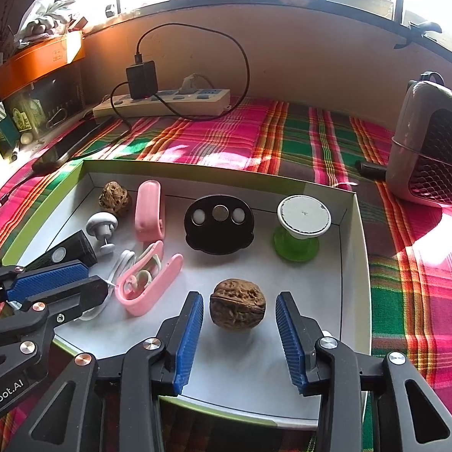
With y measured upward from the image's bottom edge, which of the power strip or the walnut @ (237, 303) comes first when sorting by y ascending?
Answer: The walnut.
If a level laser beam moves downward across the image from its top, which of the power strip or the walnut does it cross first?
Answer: The power strip.
